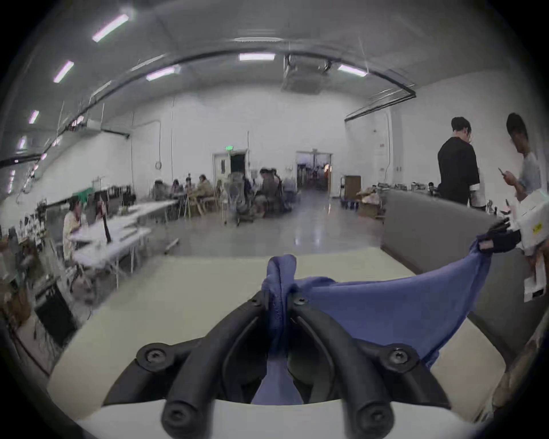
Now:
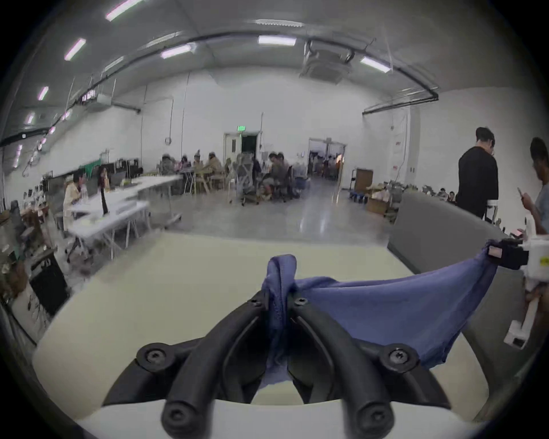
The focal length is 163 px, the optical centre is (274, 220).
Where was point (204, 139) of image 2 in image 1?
[193, 161]
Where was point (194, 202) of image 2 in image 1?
[190, 226]
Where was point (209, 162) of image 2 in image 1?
[200, 184]
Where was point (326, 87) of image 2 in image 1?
[306, 99]
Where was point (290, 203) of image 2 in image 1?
[283, 218]
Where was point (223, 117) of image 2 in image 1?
[210, 139]
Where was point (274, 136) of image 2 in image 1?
[261, 152]
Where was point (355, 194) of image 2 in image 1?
[345, 201]
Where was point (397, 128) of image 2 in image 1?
[380, 130]
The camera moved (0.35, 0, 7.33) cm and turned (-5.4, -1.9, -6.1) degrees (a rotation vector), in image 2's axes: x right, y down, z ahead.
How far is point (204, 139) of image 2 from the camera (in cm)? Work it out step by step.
In image 1: (193, 161)
Lens distortion: too large to triangulate
Depth ~ 587.5 cm
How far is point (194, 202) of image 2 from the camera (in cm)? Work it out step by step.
In image 1: (190, 226)
Lens distortion: too large to triangulate
Depth ~ 365.8 cm
